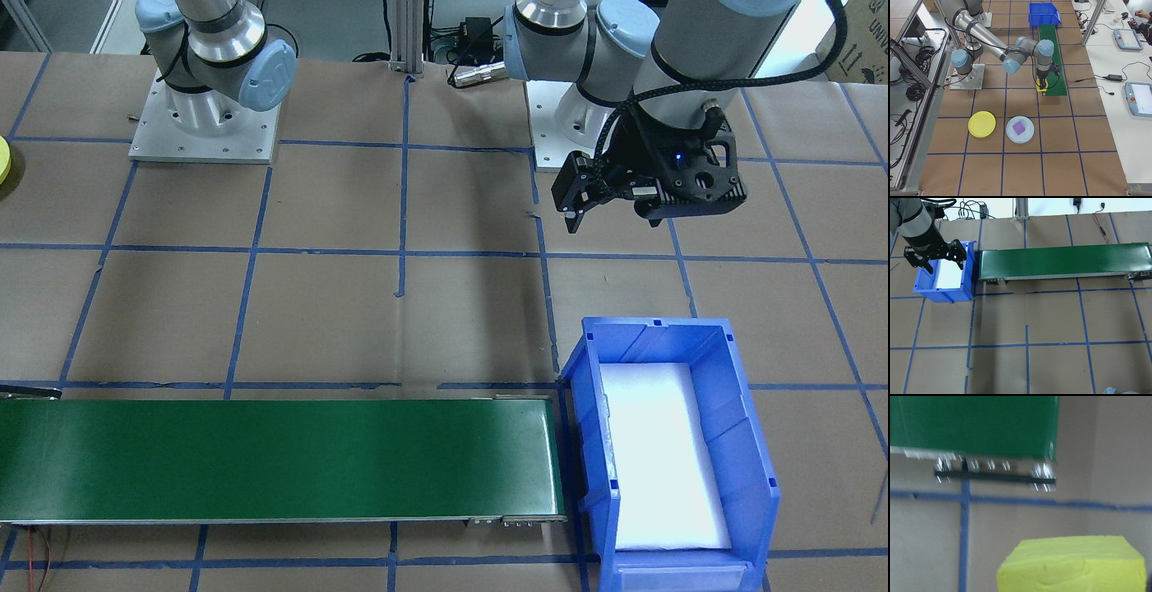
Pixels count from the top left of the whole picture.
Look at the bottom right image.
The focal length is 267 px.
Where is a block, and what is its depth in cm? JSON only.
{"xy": [1071, 588], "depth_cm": 11.6}
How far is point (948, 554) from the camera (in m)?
0.322
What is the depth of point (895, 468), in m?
0.305
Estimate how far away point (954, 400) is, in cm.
23.4
